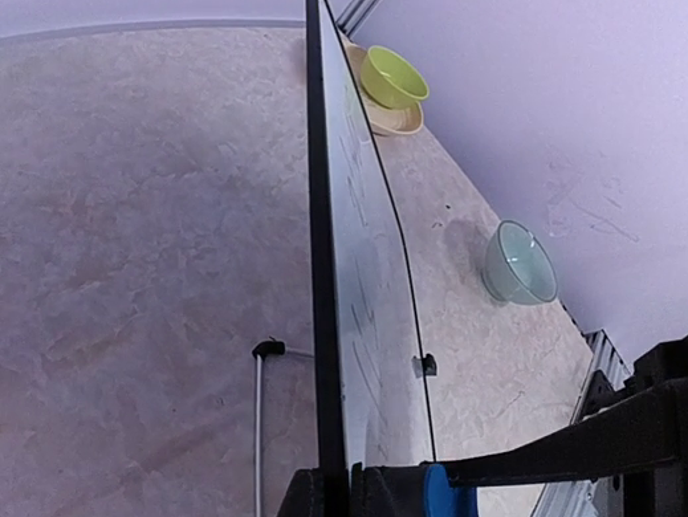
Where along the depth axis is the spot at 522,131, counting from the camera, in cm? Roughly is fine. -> 72 cm
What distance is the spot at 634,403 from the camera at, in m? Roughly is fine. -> 0.10 m
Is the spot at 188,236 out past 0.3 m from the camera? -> yes
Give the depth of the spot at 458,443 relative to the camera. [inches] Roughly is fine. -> 17 in
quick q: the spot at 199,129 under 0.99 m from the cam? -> yes
